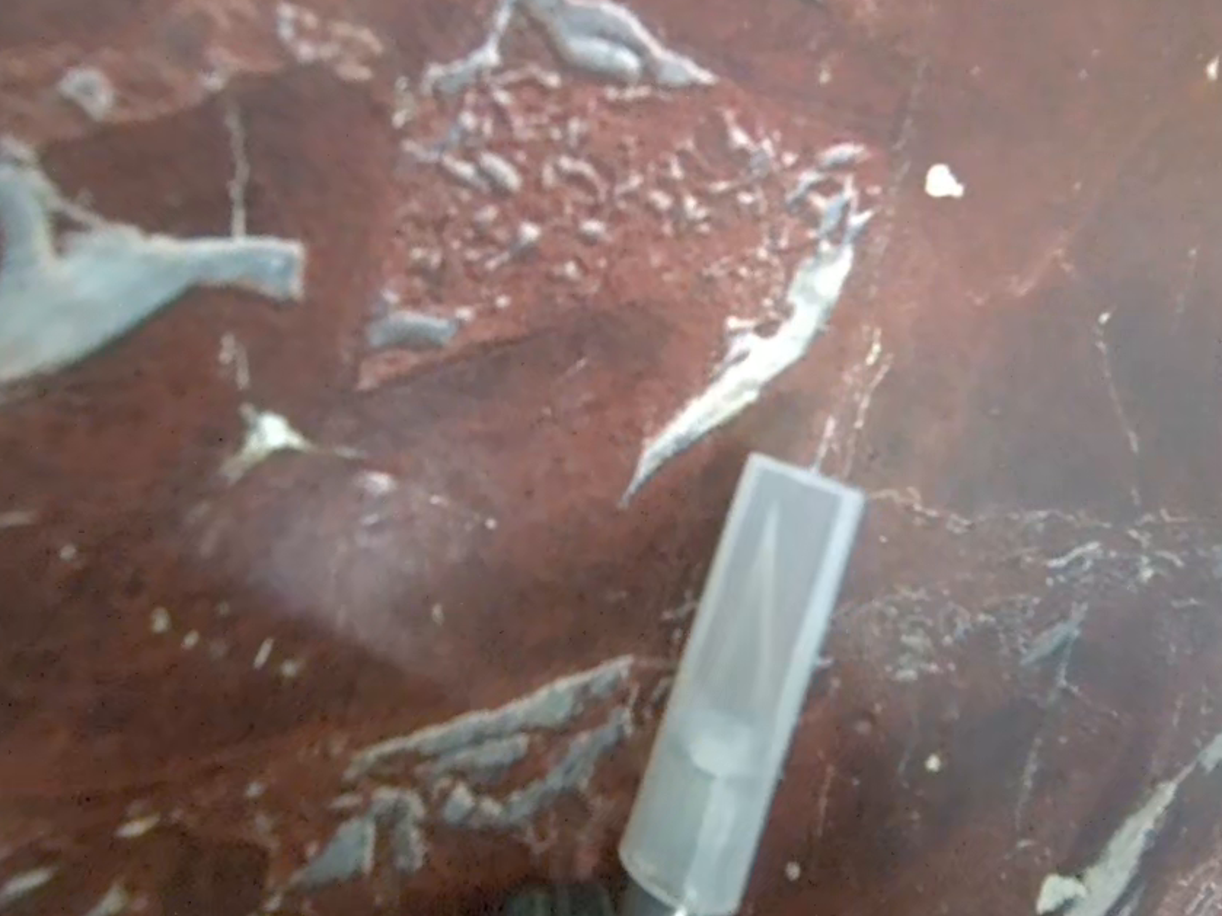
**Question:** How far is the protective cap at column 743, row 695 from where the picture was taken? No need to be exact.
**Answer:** Around 0.10 m

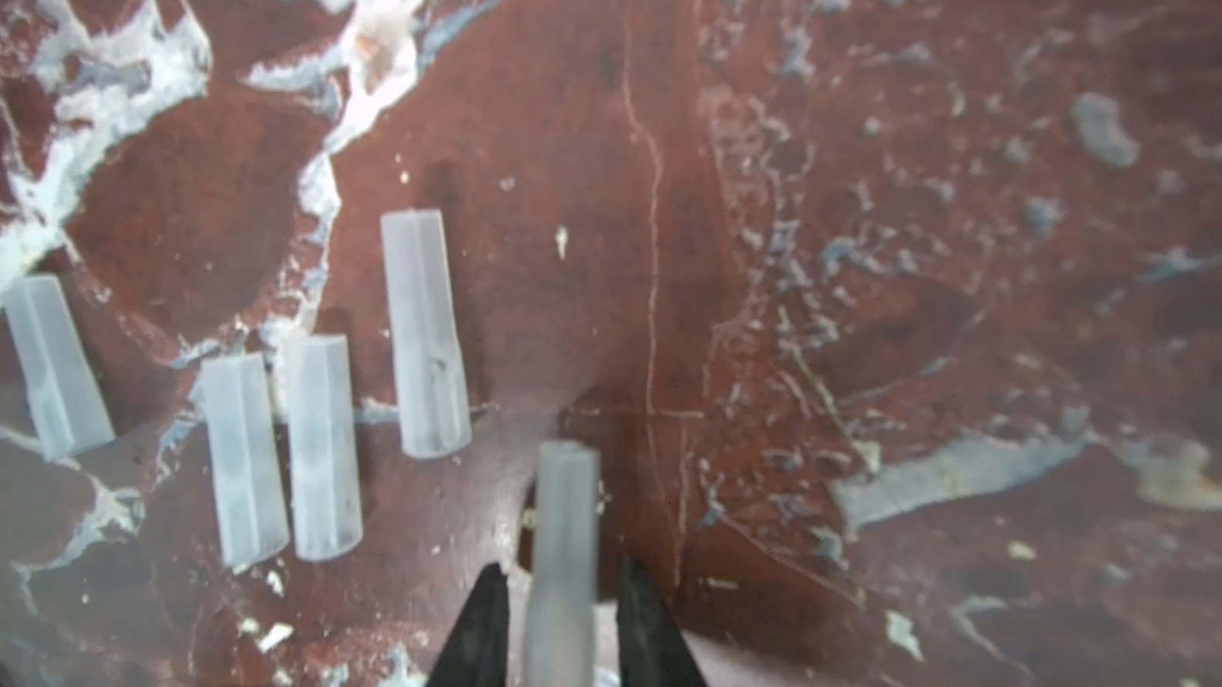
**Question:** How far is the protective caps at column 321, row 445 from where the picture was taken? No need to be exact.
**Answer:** Around 0.10 m

